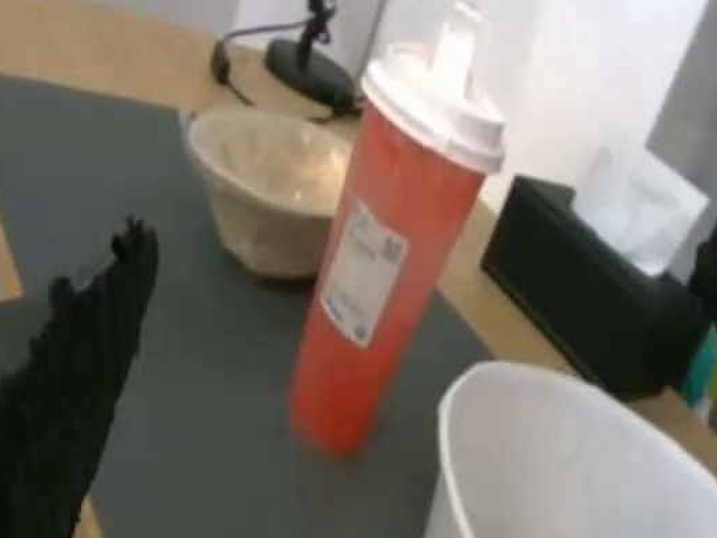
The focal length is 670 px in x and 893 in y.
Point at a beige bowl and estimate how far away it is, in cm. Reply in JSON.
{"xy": [275, 168], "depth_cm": 62.0}
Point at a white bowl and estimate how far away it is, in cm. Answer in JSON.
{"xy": [573, 519], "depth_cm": 42.7}
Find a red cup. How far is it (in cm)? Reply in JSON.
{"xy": [427, 152], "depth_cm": 35.4}
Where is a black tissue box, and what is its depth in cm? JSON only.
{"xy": [624, 326], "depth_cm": 66.9}
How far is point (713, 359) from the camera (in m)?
0.971
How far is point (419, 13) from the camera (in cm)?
112.7
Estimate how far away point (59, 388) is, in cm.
8.9
